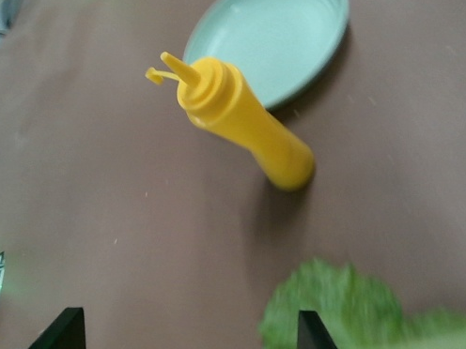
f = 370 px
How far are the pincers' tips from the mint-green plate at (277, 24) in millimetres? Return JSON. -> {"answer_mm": 362}
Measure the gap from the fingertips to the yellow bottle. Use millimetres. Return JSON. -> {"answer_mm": 113}
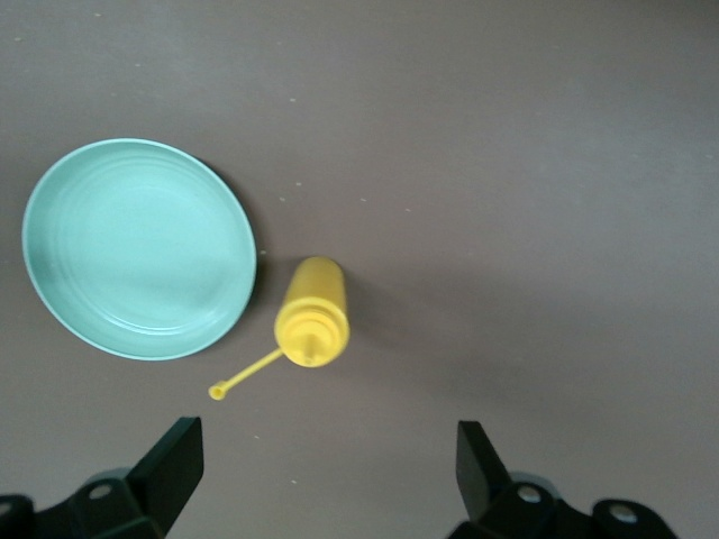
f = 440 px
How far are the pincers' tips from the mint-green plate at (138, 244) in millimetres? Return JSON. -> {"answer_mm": 314}
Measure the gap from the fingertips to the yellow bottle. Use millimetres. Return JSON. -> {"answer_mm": 115}
